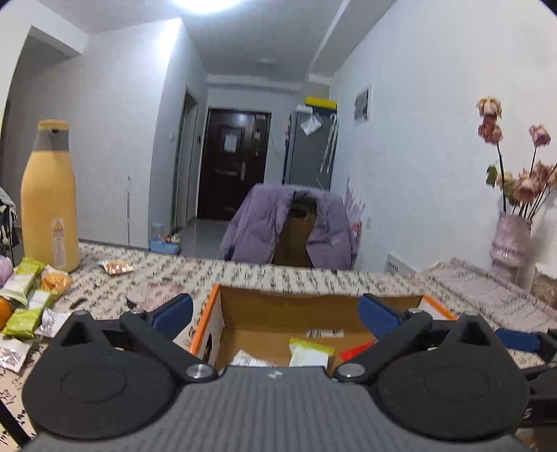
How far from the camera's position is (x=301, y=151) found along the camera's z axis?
2966mm

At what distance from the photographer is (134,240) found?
251.9 cm

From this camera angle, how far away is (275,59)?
3.253 m

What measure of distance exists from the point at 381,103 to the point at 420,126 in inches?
25.40

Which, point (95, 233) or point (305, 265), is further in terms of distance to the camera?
point (95, 233)

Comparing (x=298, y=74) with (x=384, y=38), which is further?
(x=298, y=74)

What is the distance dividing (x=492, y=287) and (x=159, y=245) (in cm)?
277.5

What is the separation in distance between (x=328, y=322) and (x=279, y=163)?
452.2 cm

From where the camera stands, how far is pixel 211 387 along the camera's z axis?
0.052 metres

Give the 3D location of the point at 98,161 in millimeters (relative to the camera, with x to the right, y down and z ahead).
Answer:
(-1945, -768, 2280)

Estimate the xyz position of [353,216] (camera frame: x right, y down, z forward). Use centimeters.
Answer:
(68.3, -13.4, 224.3)

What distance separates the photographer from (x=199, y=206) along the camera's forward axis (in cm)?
463.0

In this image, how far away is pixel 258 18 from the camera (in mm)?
2186

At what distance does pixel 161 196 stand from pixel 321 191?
90.32 inches

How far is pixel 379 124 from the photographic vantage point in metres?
1.778

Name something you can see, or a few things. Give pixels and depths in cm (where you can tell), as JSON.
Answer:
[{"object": "grey collar", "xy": [52, 142]}, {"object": "orange-rimmed brown cardboard box", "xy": [313, 301], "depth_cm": 35.5}]

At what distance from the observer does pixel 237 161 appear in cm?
456.6

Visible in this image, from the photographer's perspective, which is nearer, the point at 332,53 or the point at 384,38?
the point at 384,38
